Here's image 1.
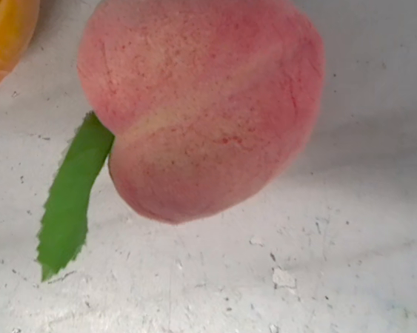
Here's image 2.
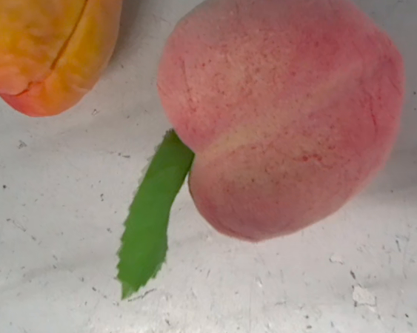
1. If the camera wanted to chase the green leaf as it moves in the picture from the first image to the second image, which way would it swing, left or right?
Right
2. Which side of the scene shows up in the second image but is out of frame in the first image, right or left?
Left
